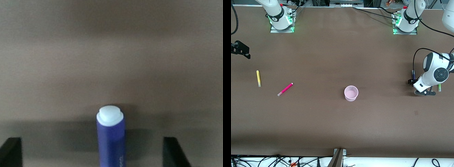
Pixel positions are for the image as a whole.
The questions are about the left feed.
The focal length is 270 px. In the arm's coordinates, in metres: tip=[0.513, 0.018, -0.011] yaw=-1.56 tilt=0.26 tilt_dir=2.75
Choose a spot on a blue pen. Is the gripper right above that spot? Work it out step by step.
Blue pen: at (111, 159)
Where the gripper would land: (92, 145)
Gap right in the picture: about 0.014 m
Gap up in the picture: about 0.002 m
Picture right, in the arm's axes = (cos(yaw), sin(yaw)) = (cos(-1.56), sin(-1.56)) = (0.011, -1.000)
Picture up, in the arm's axes = (-sin(yaw), cos(yaw)) = (1.000, 0.011)
Move = gap right * picture right + gap up * picture up = 0.014 * (0.011, -1.000) + 0.002 * (1.000, 0.011) = (0.002, -0.014) m
New position = tip + move = (0.513, 0.018) + (0.002, -0.014) = (0.515, 0.004) m
Distance to move = sqrt(0.002^2 + (-0.014)^2) = 0.014 m
Lined up (within 0.02 m)? 0.014 < 0.02, so yes
